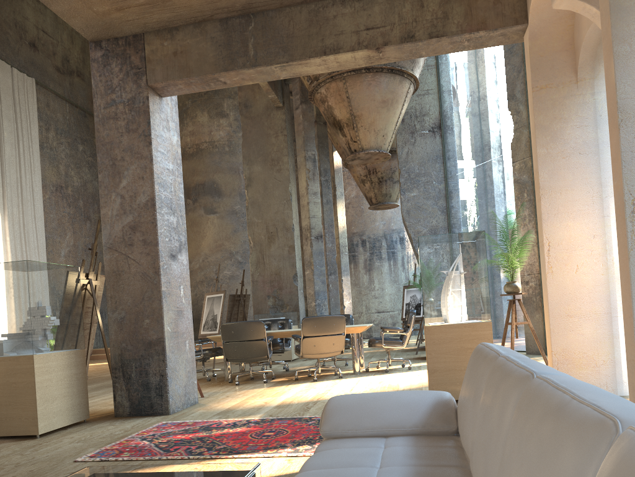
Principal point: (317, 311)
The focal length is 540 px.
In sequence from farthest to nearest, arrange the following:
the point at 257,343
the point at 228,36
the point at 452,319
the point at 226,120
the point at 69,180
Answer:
the point at 452,319
the point at 226,120
the point at 69,180
the point at 257,343
the point at 228,36

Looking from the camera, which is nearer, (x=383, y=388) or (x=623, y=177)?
(x=623, y=177)

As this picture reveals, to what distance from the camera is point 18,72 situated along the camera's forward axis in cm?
1594

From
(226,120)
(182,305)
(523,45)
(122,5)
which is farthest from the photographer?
(226,120)

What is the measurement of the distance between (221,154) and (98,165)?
14.6 m

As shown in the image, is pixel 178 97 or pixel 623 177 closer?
pixel 623 177

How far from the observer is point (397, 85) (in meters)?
9.22

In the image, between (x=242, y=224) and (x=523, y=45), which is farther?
(x=242, y=224)

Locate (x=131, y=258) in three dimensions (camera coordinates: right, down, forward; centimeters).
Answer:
(-189, -54, 553)

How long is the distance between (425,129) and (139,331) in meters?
8.10

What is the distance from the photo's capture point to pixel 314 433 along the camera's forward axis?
4.08 m

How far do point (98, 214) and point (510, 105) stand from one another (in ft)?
50.7

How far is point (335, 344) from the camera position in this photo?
7.48 metres

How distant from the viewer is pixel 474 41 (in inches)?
200

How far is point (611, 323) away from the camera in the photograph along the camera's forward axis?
188 inches

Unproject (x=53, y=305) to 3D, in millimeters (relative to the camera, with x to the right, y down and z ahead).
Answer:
(-20930, -509, 43228)

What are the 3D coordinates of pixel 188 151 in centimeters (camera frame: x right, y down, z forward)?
(-468, -582, 1971)

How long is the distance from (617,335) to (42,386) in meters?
25.3

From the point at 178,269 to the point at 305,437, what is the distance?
2773mm

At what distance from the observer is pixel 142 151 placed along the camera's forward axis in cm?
550

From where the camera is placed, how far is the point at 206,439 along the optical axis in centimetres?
413

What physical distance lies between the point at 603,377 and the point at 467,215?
162 ft

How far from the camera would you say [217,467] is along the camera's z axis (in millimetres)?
2397
